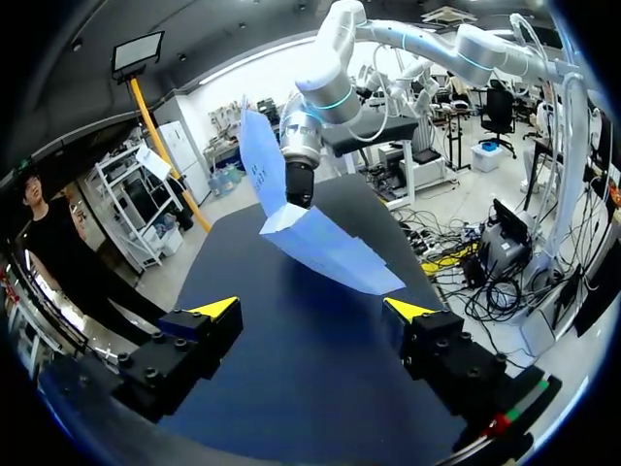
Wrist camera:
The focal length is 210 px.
Identify whichever of the box at pixel (x=324, y=249) and the surface at (x=451, y=222) lies farther from the camera.
[A] the box at pixel (x=324, y=249)
[B] the surface at (x=451, y=222)
Answer: [B] the surface at (x=451, y=222)
Can you measure the surface at (x=474, y=218) to the box at pixel (x=324, y=249)?
[A] 619.3 cm
[B] 174.7 cm
[C] 1166.2 cm
[D] 328.9 cm
Answer: [B] 174.7 cm
Find the real distance, not the image one, between the surface at (x=398, y=318) and the surface at (x=189, y=324).
[A] 15.2 cm
[B] 5.8 cm
[C] 9.4 cm
Answer: [C] 9.4 cm
whats closer to the camera the surface at (x=474, y=218) or the surface at (x=339, y=331)
[A] the surface at (x=339, y=331)
[B] the surface at (x=474, y=218)
Answer: [A] the surface at (x=339, y=331)
